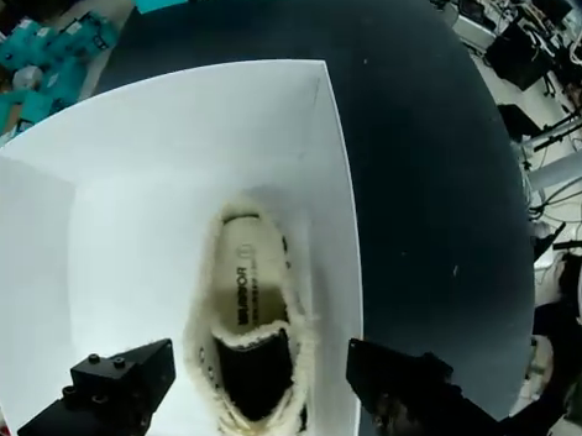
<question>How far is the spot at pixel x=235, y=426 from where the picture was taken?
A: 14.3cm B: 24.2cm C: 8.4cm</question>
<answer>A: 14.3cm</answer>
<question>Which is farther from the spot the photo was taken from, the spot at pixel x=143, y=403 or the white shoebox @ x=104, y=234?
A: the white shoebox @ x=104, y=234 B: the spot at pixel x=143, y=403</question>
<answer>A: the white shoebox @ x=104, y=234</answer>
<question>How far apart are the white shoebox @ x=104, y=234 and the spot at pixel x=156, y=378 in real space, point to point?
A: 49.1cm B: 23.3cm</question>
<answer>B: 23.3cm</answer>
